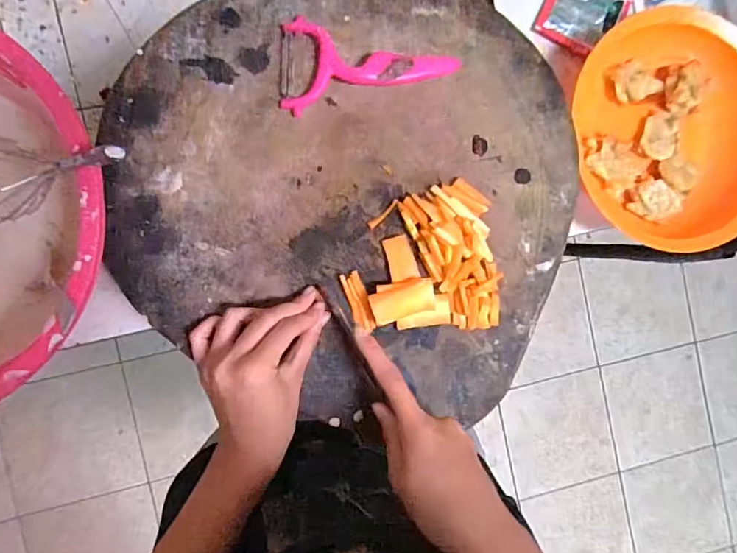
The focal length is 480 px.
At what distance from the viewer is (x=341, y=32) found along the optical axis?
1.213ft

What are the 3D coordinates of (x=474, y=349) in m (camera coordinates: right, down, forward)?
(0.085, 0.058, 0.395)

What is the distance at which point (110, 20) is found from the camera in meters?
0.656

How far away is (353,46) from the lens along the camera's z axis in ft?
1.216

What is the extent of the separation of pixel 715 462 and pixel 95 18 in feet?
5.861

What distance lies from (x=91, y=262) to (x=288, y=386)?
0.151 meters

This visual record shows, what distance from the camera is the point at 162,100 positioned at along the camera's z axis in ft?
1.141

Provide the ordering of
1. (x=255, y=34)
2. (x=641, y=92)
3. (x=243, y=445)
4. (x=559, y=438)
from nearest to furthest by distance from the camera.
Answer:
1. (x=243, y=445)
2. (x=255, y=34)
3. (x=641, y=92)
4. (x=559, y=438)

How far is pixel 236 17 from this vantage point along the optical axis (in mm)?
356

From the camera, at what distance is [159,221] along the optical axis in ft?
1.148

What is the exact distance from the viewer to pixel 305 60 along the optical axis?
1.195ft

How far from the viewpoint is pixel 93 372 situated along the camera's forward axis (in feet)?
3.549

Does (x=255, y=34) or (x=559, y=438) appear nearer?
(x=255, y=34)

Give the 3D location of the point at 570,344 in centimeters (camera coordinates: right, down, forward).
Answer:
(53.6, 18.2, 132.0)

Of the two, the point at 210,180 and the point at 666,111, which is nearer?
the point at 210,180

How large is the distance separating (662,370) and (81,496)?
4.986 ft

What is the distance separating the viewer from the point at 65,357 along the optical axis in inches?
41.67

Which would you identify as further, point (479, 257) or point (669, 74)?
point (669, 74)

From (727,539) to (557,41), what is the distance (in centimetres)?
158.9

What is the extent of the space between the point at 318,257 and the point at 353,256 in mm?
27

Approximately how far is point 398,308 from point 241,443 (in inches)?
5.76

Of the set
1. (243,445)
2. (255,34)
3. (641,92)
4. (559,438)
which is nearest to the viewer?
(243,445)

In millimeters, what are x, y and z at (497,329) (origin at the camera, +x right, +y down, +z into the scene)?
(103, 42, 395)
